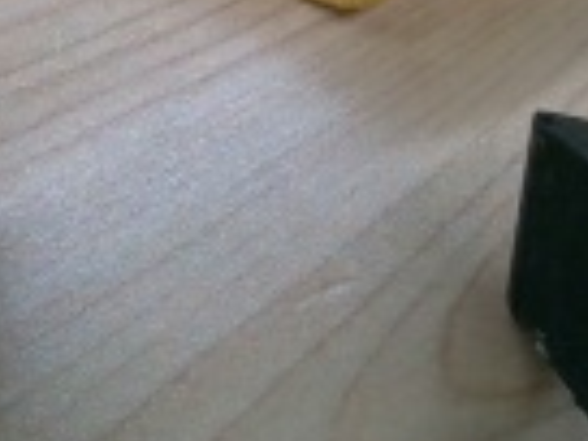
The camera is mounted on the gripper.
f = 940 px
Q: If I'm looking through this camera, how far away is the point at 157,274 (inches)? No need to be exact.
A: The point at 157,274 sits about 4 inches away.
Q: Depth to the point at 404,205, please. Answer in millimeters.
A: Approximately 115 millimeters.
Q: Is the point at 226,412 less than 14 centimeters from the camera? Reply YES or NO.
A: YES.
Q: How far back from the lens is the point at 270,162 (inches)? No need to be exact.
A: About 5 inches from the camera.
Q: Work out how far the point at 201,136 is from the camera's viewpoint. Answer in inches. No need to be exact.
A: Estimated at 5 inches.
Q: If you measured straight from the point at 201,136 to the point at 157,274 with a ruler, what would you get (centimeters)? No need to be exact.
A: About 2 centimeters.
